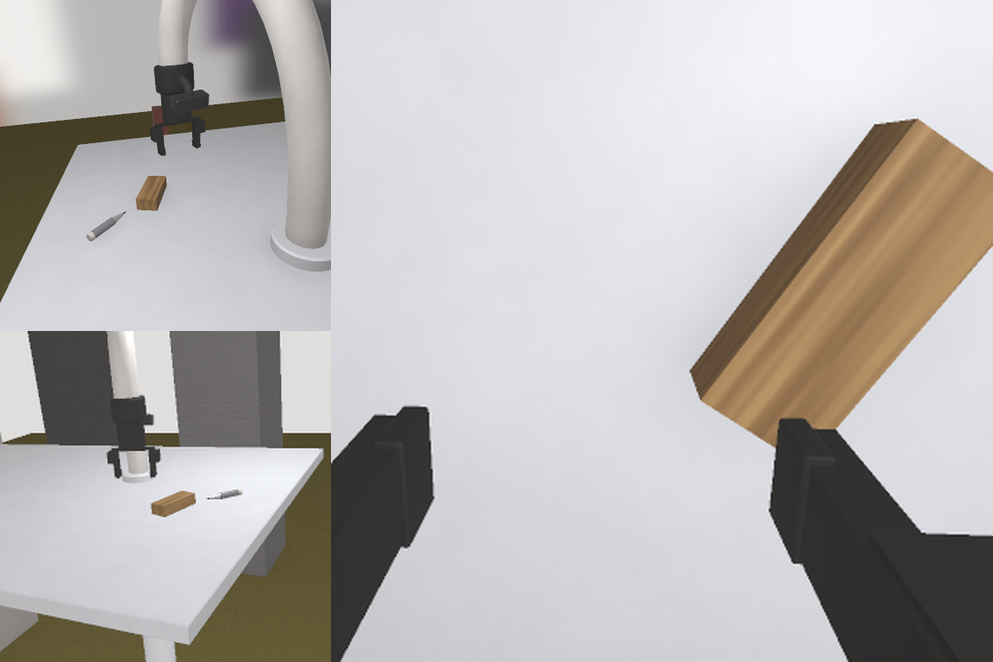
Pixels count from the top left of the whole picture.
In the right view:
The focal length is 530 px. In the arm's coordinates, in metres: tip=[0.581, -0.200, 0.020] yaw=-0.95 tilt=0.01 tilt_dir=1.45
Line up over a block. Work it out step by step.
Block: at (855, 282)
Spot straight below the gripper: (606, 333)
Offset right in the image ≈ 0.070 m
Offset up in the image ≈ 0.025 m
Image right, in the arm's axes = (cos(yaw), sin(yaw)) = (cos(-0.95), sin(-0.95)) = (0.582, -0.813)
Image up, in the arm's axes = (-sin(yaw), cos(yaw)) = (0.813, 0.582)
Move = offset right * image right + offset up * image up = 0.070 * (0.582, -0.813) + 0.025 * (0.813, 0.582) = (0.061, -0.042) m
Target = tip + move = (0.581, -0.200) + (0.061, -0.042) = (0.642, -0.242) m
Distance to move = sqrt(0.061^2 + (-0.042)^2) = 0.074 m
Lined up already (within 0.02 m)? 0.074 >= 0.02, so no
